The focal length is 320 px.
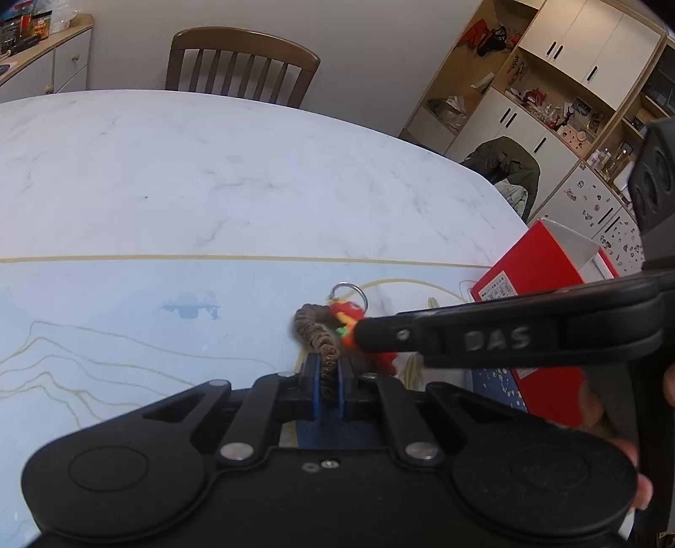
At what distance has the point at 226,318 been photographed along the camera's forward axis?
185 mm

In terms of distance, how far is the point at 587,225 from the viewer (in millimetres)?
1450

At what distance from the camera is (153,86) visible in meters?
0.755

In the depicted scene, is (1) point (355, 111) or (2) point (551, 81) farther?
(2) point (551, 81)

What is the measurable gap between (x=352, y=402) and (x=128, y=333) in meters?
0.134

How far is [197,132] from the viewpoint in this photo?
292 mm

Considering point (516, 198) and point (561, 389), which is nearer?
point (561, 389)

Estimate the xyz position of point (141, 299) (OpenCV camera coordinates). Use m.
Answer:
(-0.116, 0.007, 0.166)

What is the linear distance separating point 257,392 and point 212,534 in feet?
0.186

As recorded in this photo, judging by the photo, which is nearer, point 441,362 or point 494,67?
point 441,362

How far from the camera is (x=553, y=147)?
1582 millimetres

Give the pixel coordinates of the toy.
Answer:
(347,316)

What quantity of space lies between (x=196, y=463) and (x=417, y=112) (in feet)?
10.874

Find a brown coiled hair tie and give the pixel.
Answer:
(314,331)

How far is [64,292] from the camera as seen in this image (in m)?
0.143

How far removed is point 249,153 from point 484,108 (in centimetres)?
254.1

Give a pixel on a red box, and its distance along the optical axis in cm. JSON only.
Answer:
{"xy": [544, 269], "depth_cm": 22.9}

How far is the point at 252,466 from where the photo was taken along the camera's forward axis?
5.4 cm

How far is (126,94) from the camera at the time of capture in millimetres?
294

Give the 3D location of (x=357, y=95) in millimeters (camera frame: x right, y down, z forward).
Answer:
(99, -753, 1061)
